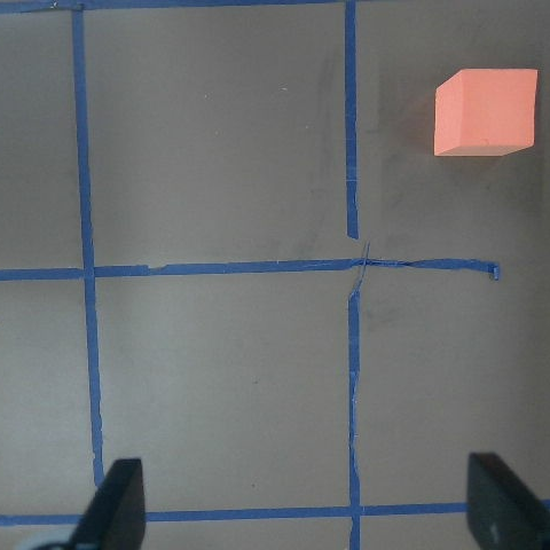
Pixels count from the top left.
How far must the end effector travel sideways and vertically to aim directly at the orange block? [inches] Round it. 6 right, 6 up
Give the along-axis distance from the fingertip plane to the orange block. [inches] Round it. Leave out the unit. 11
